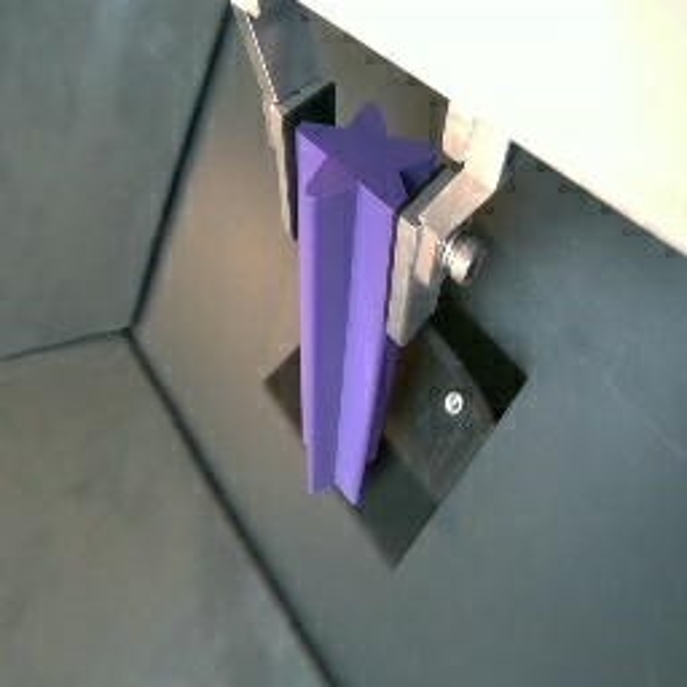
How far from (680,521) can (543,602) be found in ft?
0.24

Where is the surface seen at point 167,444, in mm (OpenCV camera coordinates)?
(-153, 69, 379)

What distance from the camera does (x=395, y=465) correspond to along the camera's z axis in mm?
260

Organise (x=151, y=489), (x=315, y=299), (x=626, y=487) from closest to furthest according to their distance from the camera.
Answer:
(x=315, y=299) < (x=626, y=487) < (x=151, y=489)

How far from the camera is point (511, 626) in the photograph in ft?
0.79

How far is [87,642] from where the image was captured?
32.4 centimetres

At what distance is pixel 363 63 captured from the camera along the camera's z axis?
10.18 inches

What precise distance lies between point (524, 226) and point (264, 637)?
28.6 cm

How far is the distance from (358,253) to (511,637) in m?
0.21

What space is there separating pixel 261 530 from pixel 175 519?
0.08 meters

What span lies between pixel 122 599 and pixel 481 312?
0.32 m

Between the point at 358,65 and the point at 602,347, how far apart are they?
0.18m

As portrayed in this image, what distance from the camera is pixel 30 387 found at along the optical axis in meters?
0.40

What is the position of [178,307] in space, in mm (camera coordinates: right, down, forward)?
(-142, -24, 377)

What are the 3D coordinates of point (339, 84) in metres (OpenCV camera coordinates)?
(0.002, -0.126, 0.270)

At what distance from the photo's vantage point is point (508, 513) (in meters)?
0.24

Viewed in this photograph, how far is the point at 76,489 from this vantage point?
1.201ft

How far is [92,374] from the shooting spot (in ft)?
1.33

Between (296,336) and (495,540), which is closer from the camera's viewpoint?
(495,540)

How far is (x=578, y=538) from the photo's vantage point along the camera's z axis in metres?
0.22

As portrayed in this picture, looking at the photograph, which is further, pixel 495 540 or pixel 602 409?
pixel 495 540

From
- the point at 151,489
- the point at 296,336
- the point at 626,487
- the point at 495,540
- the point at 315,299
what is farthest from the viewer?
the point at 151,489

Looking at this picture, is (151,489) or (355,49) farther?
(151,489)
